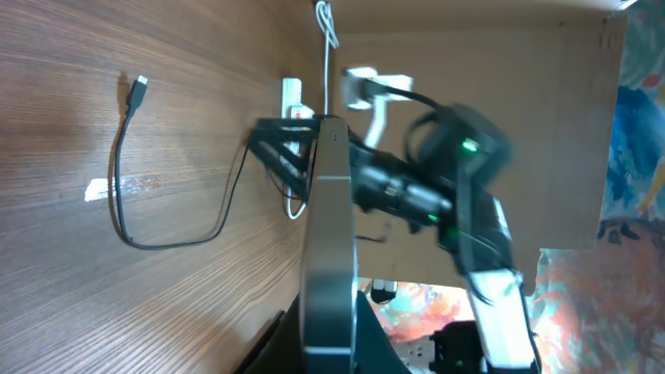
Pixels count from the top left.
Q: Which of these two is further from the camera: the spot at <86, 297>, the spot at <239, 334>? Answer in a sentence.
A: It would be the spot at <239, 334>.
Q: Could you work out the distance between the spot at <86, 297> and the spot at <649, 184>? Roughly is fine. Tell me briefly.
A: Roughly 3.0 m in a straight line.
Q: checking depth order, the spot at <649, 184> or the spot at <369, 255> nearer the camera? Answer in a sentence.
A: The closer one is the spot at <369, 255>.
